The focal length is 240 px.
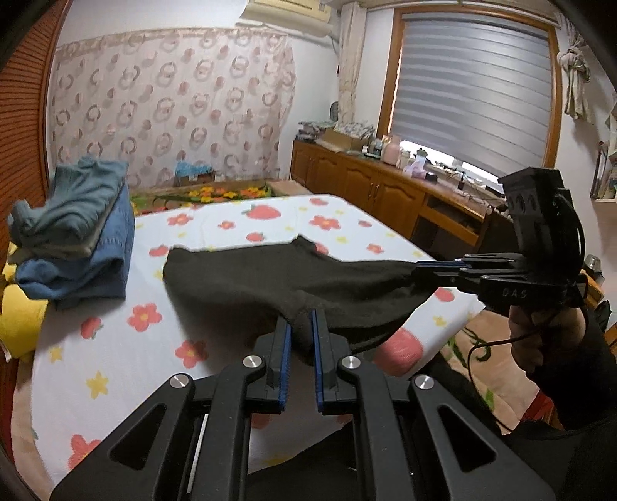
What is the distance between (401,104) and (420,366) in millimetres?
2155

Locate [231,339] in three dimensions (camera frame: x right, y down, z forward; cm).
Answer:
(-7.3, 8.2, 22.6)

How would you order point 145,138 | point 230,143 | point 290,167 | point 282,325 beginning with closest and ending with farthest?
point 282,325, point 145,138, point 230,143, point 290,167

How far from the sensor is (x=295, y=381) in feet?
0.656

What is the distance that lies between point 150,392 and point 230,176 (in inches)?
84.35

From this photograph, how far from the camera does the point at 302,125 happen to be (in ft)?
6.792

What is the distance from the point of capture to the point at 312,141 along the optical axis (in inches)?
81.71

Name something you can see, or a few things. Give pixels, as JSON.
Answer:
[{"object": "dark brown knit pants", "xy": [270, 277]}]

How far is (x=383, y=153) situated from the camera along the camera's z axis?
1.736 meters

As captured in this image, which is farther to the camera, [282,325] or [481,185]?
[481,185]

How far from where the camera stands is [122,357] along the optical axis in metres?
0.176

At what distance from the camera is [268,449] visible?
14.7cm

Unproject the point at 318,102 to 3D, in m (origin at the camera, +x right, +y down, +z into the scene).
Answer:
(0.157, -1.617, 2.071)

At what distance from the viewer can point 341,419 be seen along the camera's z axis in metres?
0.182

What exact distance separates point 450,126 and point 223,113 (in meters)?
1.863

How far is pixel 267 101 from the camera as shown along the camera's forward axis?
1.806 m

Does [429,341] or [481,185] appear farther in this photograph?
[481,185]

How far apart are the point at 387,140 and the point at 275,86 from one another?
1.133m
